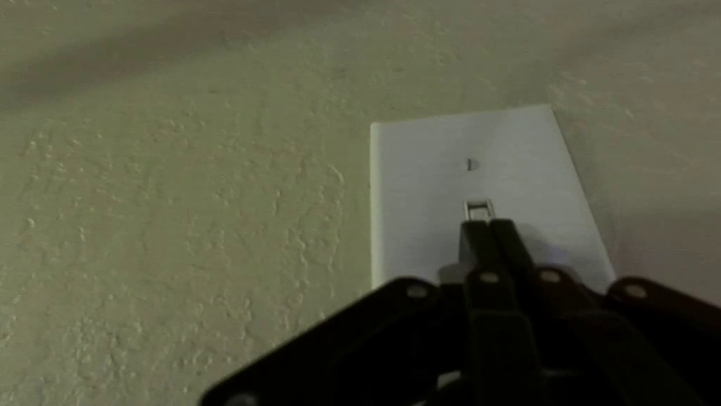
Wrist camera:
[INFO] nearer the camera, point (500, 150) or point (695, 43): point (500, 150)
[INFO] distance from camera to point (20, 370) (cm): 18.9
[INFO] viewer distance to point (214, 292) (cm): 19.7
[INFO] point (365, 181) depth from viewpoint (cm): 22.2
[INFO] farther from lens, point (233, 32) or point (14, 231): point (233, 32)
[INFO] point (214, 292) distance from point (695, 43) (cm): 24.9
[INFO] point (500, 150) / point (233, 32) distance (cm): 18.9
